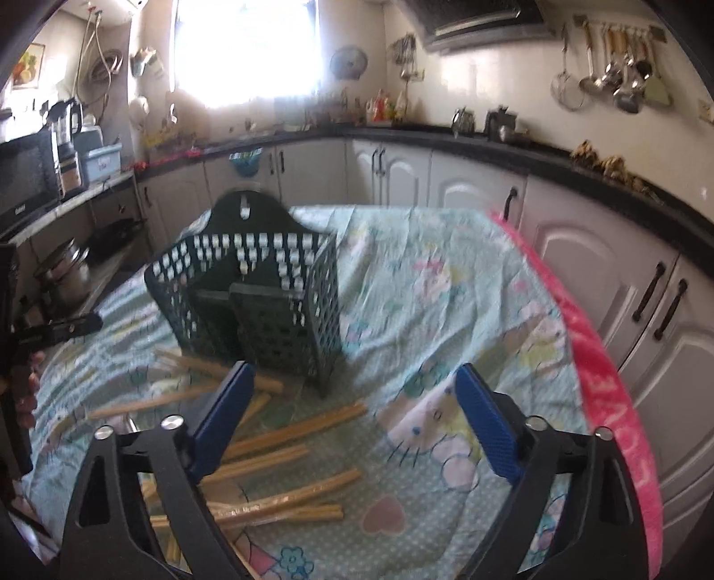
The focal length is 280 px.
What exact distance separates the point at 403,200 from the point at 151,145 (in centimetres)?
178.7

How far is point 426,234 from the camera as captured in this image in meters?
0.49

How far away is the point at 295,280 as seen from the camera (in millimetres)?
255

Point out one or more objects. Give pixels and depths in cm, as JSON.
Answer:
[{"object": "green holder", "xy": [249, 303], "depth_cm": 18.8}]

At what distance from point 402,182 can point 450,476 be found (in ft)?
3.50

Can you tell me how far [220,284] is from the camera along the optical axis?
23.8cm

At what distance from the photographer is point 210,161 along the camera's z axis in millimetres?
1227

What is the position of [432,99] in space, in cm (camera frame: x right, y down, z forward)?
(49.7, -123.4, 138.0)

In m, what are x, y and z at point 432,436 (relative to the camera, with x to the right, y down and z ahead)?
(0.062, 0.115, 0.193)

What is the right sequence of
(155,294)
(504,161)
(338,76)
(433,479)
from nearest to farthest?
1. (433,479)
2. (155,294)
3. (504,161)
4. (338,76)

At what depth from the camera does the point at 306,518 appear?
0.457 ft

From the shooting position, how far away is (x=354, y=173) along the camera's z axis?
147.2 centimetres

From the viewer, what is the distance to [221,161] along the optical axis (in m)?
1.25

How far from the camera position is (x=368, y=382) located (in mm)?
242

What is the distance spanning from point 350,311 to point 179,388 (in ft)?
0.71

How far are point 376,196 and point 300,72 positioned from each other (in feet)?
4.31

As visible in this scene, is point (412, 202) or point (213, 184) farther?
point (213, 184)

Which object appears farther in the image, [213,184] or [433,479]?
[213,184]
